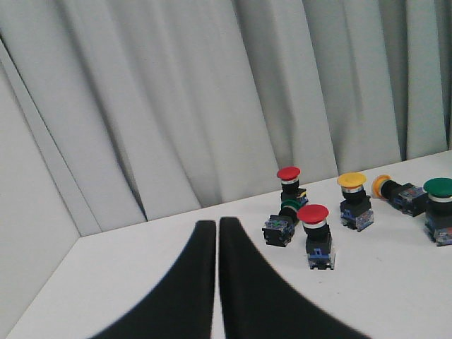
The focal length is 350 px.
<question>To widen the gap between the green button seen at <438, 186> and the yellow button seen at <354, 179>, which way in the picture should the green button seen at <438, 186> be slid, left or right?</question>
<answer>Right</answer>
<question>Sliding the camera sideways to centre the yellow button seen at <354, 179>, which way should it move, left or right?</question>
<answer>Right</answer>
<question>Reading the picture like a line of English text, which of the red button seen at <309, 213> or the green button seen at <438, 186> would you reach last?</question>
<answer>The green button</answer>
